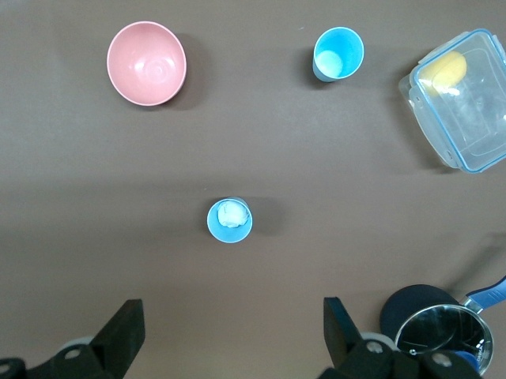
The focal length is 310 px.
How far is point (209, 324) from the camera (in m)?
0.637
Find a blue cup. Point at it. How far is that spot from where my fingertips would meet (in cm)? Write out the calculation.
Where the fingertips would meet: pixel (234, 302), depth ≈ 16.4 cm
Blue cup: pixel (337, 57), depth ≈ 53.8 cm
Forward = object depth − fingertip depth = 53.8 − 16.4 = 37.4 cm
Right of the fingertips ≈ 15.8 cm
Down from the fingertips ≈ -29.6 cm
Total distance = √(forward² + right² + down²) = √(37.4² + 15.8² + (-29.6)²) = 50.2 cm
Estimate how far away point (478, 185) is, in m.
0.570
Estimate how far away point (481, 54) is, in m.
0.473
